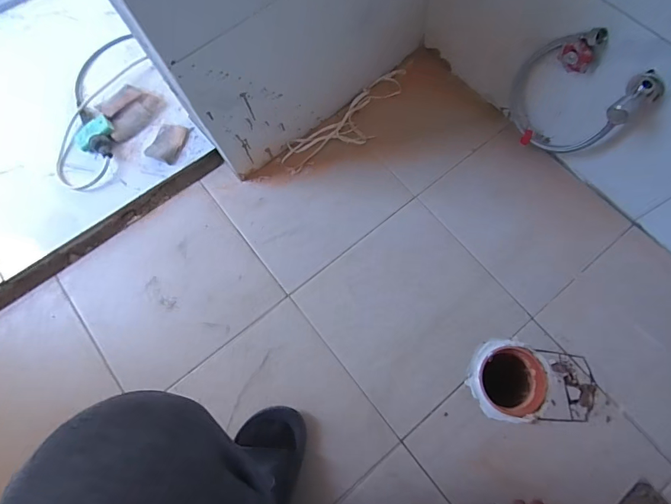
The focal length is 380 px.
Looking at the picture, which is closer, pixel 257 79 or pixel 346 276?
pixel 257 79

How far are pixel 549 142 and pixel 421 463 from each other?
633 millimetres

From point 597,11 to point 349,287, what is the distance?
572 millimetres

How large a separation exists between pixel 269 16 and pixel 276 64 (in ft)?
0.260

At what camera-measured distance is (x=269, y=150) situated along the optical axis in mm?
753

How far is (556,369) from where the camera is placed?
0.594 meters

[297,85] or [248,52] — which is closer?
[248,52]

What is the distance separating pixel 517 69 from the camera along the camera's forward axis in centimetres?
67.5

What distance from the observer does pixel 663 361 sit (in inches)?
23.23

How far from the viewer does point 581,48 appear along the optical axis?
53.8 centimetres

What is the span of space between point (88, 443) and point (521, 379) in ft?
2.181

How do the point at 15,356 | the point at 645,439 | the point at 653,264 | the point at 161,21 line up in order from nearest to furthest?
the point at 161,21 → the point at 645,439 → the point at 653,264 → the point at 15,356

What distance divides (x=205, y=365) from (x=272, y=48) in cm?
51.2

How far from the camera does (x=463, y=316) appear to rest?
2.079 ft

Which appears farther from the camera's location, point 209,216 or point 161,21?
point 209,216

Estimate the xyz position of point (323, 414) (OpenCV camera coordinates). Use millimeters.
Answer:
(-18, 257, 605)

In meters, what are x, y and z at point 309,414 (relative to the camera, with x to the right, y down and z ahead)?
(-0.039, 0.257, 0.608)

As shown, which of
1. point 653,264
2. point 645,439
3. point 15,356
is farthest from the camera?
point 15,356

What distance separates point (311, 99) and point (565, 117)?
18.61 inches

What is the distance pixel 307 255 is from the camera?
69.9 centimetres

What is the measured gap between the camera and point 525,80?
67.5 cm

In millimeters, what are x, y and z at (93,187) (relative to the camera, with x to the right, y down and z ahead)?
(-447, -120, 754)

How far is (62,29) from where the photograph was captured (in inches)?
39.18
